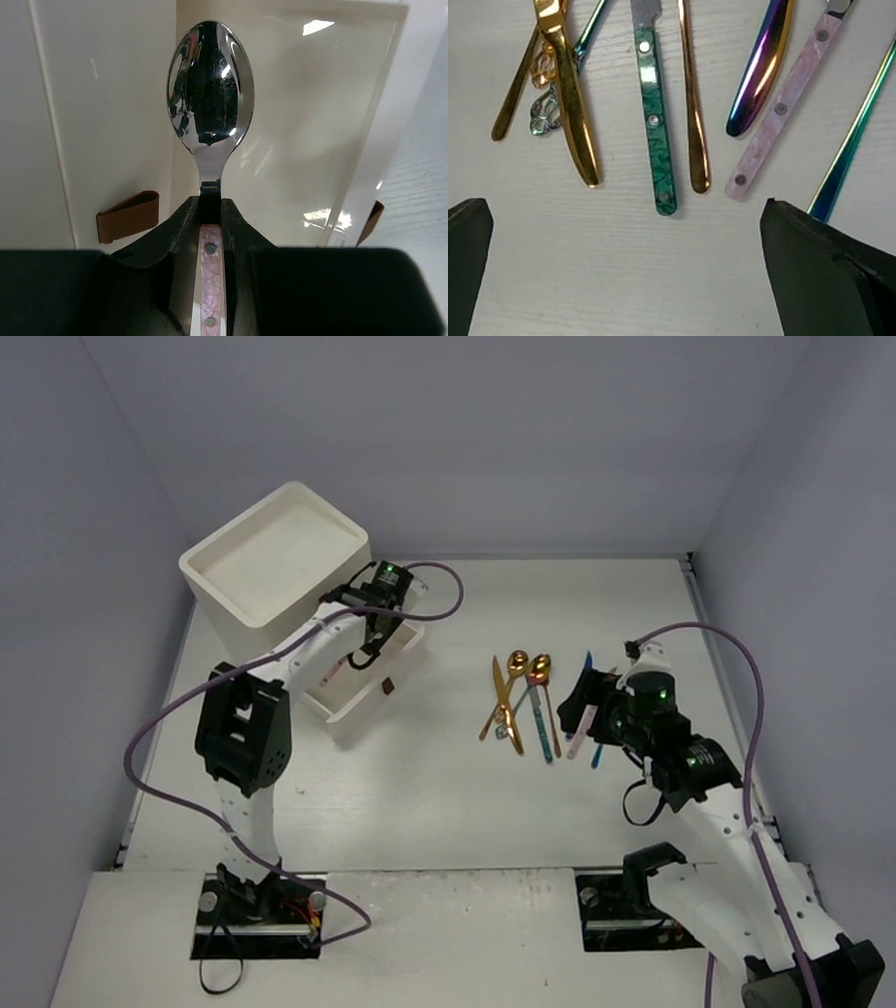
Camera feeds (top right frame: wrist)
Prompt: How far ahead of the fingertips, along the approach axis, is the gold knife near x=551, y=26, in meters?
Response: 0.192 m

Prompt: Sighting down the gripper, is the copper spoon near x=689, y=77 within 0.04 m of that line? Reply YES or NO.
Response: NO

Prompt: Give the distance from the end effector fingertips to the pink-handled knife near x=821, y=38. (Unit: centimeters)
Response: 18.6 cm

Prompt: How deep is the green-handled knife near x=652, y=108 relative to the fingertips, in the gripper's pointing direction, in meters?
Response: 0.134 m

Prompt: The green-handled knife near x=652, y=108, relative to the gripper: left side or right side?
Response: right

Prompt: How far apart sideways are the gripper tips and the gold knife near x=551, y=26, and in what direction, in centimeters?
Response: left 4.8 cm

